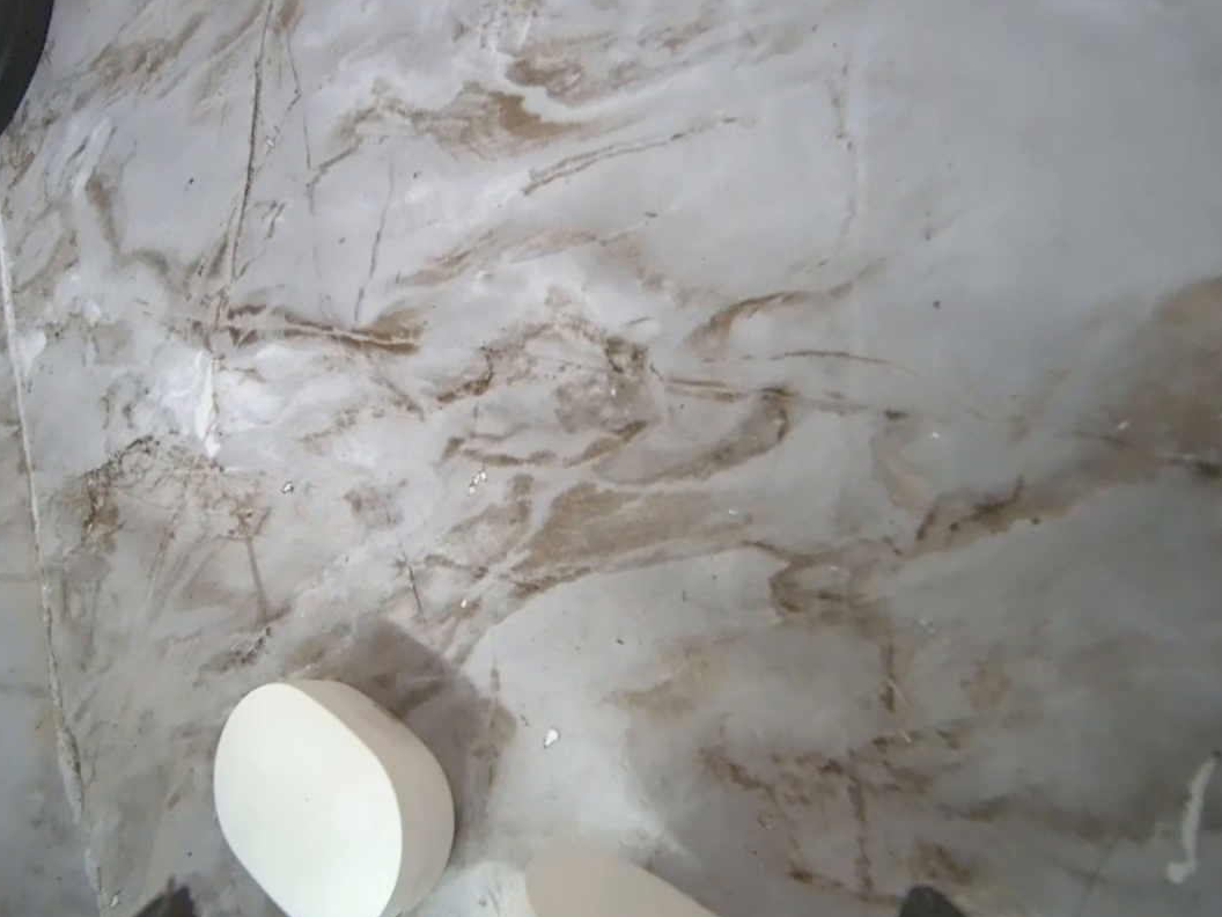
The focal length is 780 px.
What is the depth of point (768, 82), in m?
0.171
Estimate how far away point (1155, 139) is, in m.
0.135
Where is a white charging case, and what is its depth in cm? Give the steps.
Location: (335, 807)
Edges: (237, 706), (421, 898)
Apparent size = √((421 − 237)² + (898 − 706)²) = 266 px
Real size ≈ 6.0 cm
Depth = focal length × real size / apparent size = 780 × 6.0 / 266 = 17.6 cm
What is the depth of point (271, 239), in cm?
24.2
